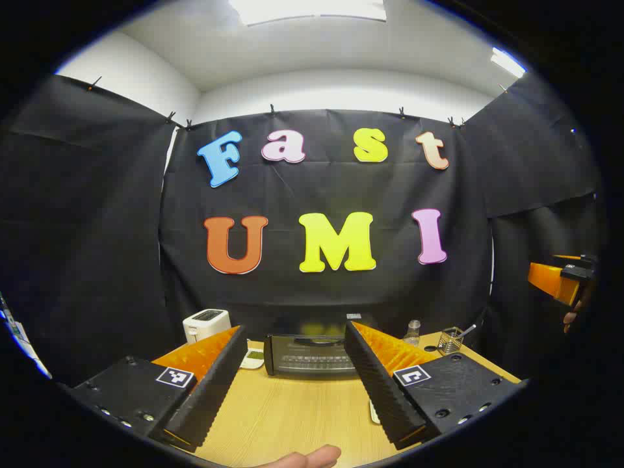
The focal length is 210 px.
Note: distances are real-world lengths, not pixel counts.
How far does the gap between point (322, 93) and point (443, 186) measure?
1.053 metres

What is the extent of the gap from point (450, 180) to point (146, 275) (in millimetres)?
1534

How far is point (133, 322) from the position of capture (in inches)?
22.01

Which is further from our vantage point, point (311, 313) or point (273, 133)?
point (273, 133)

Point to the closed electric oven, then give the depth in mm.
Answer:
(309,356), 467 mm

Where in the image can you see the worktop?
(286, 416)

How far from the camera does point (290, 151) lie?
3.160 feet

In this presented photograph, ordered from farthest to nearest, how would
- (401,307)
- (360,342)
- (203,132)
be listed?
(203,132)
(401,307)
(360,342)

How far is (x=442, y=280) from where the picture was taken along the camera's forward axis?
2.580 ft

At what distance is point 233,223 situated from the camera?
0.889 m

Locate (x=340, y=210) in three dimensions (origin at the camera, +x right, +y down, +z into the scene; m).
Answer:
(0.127, -0.120, 0.913)

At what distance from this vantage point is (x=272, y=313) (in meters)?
0.793

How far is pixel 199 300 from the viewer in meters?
0.807

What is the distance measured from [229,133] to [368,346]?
119.4 cm

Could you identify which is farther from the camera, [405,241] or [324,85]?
[324,85]

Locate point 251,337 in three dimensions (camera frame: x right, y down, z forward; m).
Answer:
(-0.253, 0.508, 0.771)

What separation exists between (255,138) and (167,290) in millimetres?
982

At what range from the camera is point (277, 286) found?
822 millimetres

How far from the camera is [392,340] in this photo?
10.4 centimetres
